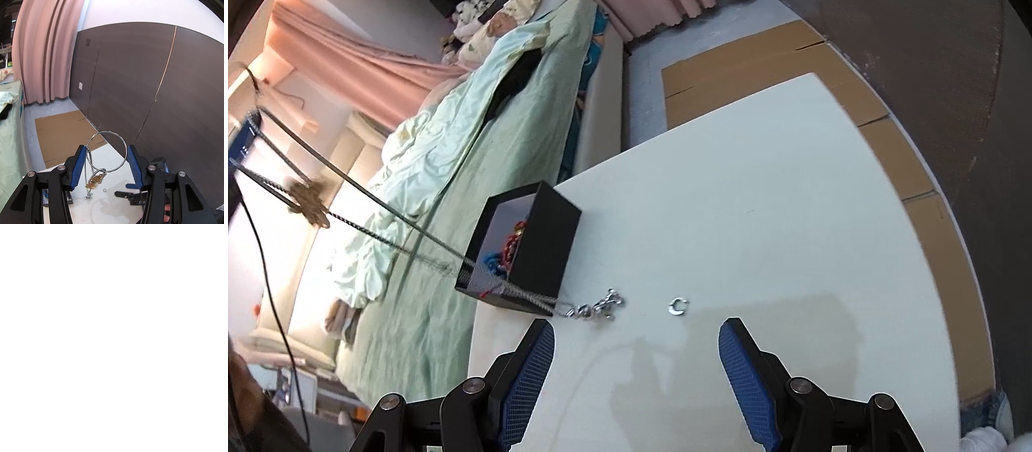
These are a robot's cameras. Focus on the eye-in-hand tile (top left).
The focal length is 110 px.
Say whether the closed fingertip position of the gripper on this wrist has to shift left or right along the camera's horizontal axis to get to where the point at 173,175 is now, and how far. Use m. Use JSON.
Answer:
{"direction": "right", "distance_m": 0.061}

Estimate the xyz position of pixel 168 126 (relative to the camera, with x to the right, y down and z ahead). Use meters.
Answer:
(0.364, 0.085, 0.609)

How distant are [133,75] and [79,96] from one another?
931mm

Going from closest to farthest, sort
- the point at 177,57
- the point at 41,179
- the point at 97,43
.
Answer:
the point at 41,179 < the point at 177,57 < the point at 97,43

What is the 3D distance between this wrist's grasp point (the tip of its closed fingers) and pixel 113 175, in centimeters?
32.1

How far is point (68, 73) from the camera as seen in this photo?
1.48 m

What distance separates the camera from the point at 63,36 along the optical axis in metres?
1.10

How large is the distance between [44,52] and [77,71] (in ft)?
1.92

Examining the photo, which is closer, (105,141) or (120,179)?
(120,179)

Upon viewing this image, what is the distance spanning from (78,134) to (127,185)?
93.7cm

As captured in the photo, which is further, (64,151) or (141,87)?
(64,151)

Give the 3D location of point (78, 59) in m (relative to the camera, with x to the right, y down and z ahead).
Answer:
(-0.470, -0.764, 1.340)

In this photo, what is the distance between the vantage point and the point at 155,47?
56.7cm

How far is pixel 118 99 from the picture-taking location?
907mm

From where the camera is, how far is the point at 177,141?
0.57m

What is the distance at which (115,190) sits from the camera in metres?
0.31

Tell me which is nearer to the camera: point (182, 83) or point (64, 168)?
point (64, 168)

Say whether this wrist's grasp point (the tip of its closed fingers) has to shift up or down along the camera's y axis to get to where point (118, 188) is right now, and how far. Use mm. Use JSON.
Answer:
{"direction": "down", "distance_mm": 242}

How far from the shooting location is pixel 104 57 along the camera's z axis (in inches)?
37.15

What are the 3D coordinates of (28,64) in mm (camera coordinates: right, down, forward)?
(-1100, -681, 999)

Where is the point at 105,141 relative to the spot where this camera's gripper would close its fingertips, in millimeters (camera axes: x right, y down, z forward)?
(-59, 274, 993)

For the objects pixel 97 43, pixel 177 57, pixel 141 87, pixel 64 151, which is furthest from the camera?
pixel 97 43

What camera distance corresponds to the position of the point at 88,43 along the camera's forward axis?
1.11 meters

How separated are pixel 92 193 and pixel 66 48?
5.358 ft

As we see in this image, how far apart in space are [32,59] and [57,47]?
38.0 centimetres

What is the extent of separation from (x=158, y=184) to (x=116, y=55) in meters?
0.95

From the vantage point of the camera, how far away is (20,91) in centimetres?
86.7
